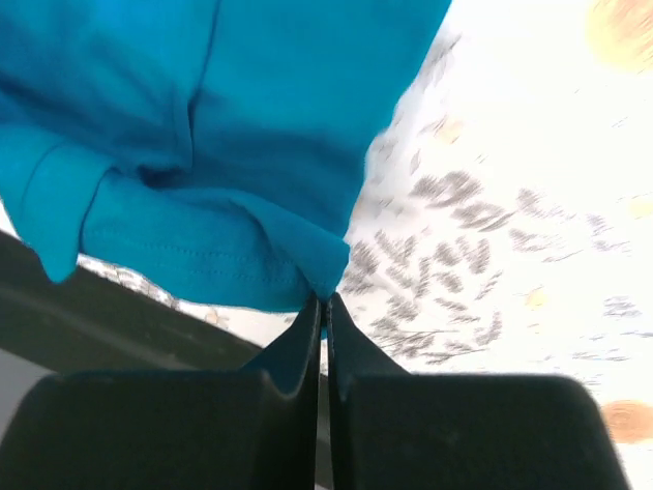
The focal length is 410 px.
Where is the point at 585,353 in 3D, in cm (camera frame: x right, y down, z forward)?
(14.2, 5.9, 21.9)

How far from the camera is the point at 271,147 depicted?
0.621 ft

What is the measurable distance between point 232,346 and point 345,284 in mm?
95

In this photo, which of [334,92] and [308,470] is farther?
[334,92]

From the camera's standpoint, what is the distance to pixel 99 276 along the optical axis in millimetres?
259

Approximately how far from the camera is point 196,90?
7.22 inches

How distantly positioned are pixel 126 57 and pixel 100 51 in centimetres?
1.3

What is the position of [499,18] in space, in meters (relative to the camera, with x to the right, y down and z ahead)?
(0.065, -0.085, 0.152)

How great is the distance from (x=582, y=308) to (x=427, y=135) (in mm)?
121

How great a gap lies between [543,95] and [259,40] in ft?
0.39

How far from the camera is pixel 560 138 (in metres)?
0.17

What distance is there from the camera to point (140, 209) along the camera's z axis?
148mm

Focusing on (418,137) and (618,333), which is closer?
(418,137)

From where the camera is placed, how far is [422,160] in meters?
0.18

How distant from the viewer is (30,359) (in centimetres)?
31.9

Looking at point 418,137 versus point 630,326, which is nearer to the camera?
point 418,137

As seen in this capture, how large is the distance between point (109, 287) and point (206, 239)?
6.14 inches

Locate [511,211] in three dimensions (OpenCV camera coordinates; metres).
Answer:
(0.086, -0.015, 0.188)

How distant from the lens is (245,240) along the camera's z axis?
14.5cm

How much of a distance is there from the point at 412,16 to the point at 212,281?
4.91 inches

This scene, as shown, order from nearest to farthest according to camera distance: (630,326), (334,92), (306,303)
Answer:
(306,303)
(334,92)
(630,326)

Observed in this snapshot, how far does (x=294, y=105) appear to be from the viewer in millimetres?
177

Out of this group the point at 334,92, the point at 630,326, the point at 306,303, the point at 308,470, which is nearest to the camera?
the point at 308,470
